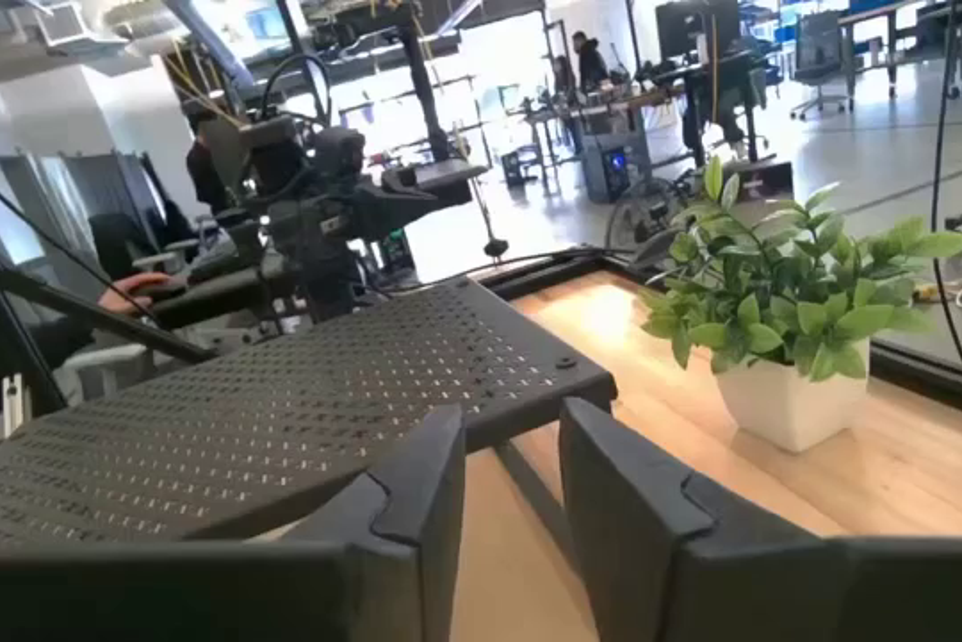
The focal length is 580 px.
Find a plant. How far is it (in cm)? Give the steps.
Pixel: (784, 291)
Edge pixels: (673, 243), (903, 331)
Span in pixels = sqrt((903 - 673)**2 + (331 - 243)**2) = 246 px
Physical span ~ 13.2 cm
Depth = focal length * physical span / span in pixels = 580 * 13.2 / 246 = 31.1 cm
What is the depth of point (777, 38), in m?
4.72
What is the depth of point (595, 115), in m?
4.28
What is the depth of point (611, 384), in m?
0.24
